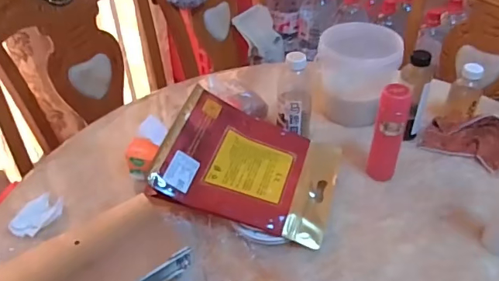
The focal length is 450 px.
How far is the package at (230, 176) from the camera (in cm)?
87.3
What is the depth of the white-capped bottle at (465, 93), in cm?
98.3
